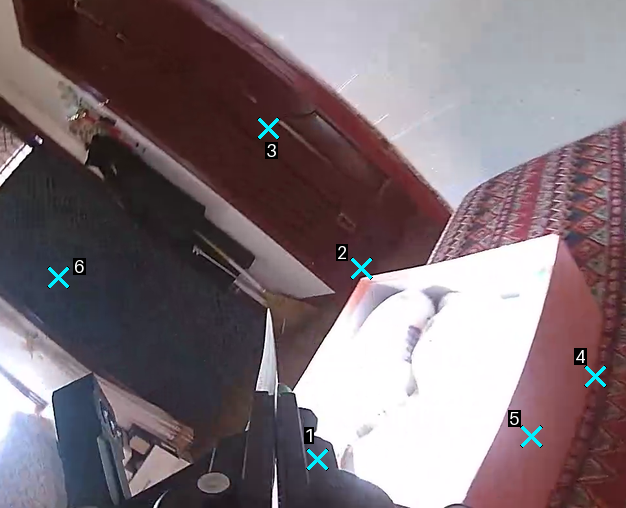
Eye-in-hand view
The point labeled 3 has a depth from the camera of 1.79m.
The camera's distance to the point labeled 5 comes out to 0.23m.
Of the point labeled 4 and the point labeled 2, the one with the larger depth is the point labeled 2.
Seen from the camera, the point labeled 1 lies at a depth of 0.08m.
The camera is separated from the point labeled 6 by 1.90m.
